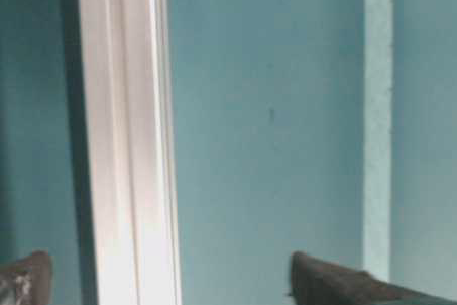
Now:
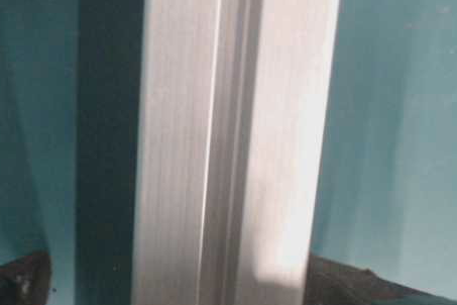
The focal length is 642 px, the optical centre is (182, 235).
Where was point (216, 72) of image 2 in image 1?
[126, 129]
